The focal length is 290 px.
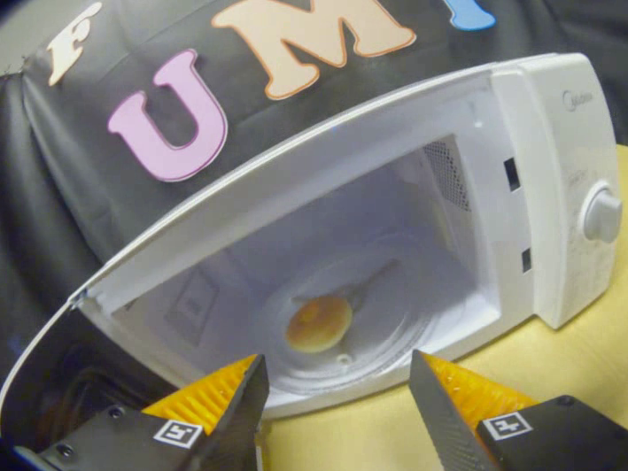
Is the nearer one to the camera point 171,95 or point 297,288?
point 297,288

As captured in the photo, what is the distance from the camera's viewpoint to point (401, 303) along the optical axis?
271 mm

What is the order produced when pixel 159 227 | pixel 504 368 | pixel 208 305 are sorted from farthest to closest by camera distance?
1. pixel 208 305
2. pixel 504 368
3. pixel 159 227

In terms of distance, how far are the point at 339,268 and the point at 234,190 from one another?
10.39 inches

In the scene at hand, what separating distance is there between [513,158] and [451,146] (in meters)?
0.041

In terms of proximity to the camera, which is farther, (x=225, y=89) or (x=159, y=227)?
(x=225, y=89)

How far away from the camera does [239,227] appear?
149mm

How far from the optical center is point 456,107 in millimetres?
120

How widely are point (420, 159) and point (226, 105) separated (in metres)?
0.445

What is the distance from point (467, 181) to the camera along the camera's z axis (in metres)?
0.146

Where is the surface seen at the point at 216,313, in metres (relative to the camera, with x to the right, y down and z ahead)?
(-0.125, 0.112, 0.333)

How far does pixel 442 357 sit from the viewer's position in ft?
0.676

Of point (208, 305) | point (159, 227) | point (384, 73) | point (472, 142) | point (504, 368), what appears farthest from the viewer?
point (384, 73)

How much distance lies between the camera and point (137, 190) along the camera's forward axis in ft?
1.864

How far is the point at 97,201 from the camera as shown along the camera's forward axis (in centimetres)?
56.8

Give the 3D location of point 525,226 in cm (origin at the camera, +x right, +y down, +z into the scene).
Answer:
(14.3, -0.8, 15.3)

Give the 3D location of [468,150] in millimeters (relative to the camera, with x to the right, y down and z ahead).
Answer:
(84, -54, 132)

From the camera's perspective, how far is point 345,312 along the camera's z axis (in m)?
0.290

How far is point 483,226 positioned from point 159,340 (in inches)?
10.81

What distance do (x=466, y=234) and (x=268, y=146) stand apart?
44.7 centimetres

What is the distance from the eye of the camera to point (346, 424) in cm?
21.4

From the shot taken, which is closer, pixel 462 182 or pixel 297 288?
pixel 462 182

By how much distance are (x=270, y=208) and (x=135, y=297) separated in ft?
0.426
